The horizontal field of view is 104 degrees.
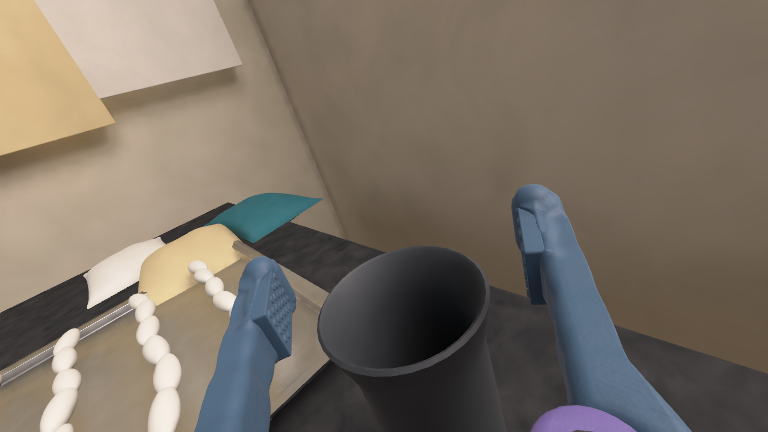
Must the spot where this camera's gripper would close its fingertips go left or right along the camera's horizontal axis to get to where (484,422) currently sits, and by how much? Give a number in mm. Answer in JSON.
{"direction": "right", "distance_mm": 47}

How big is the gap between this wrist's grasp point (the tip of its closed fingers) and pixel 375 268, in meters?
0.064

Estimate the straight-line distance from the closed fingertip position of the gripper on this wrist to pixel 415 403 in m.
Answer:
0.070

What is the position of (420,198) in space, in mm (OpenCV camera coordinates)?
(177, -85, 1478)

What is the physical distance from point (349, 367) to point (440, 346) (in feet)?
0.369

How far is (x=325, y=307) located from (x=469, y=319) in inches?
3.30

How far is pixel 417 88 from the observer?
1170mm

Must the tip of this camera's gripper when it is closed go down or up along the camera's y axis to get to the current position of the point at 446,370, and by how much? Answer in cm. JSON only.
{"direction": "down", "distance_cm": 4.8}

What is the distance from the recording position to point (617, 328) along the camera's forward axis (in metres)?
0.338

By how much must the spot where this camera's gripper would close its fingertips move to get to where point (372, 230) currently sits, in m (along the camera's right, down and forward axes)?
(-0.079, 0.079, 1.826)

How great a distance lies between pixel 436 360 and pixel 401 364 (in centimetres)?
11.4

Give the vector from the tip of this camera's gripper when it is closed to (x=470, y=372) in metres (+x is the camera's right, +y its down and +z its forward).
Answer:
(0.035, 0.057, 0.005)

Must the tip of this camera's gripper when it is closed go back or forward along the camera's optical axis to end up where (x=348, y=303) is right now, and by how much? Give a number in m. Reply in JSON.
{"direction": "forward", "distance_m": 0.048}

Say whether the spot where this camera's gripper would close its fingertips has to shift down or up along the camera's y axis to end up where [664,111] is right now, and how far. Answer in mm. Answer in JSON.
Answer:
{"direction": "up", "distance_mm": 260}

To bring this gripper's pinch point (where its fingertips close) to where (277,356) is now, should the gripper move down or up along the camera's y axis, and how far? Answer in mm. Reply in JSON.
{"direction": "down", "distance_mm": 36}

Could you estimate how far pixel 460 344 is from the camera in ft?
0.396

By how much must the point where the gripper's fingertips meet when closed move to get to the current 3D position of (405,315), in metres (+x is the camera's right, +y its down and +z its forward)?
(0.010, 0.053, 0.073)

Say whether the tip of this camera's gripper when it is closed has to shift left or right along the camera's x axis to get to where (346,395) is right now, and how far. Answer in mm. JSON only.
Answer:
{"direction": "left", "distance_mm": 50}

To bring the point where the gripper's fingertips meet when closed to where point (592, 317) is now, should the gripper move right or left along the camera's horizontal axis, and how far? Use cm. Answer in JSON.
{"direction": "right", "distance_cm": 4.1}

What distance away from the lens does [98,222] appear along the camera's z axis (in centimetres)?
136.7
